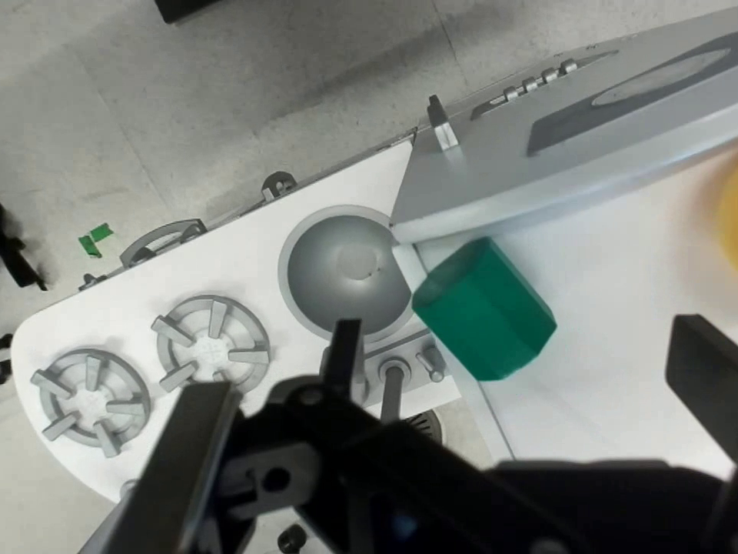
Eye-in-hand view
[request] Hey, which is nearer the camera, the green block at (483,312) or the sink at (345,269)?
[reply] Going with the green block.
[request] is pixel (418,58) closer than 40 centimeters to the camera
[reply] No.
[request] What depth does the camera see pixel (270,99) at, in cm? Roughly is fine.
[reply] Maybe 103 centimeters.
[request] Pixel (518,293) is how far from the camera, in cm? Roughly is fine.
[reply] Maybe 20 centimeters.
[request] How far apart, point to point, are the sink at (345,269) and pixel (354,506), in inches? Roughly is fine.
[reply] It's about 22 inches.
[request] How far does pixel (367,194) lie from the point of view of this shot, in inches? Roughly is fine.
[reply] Close to 24 inches.
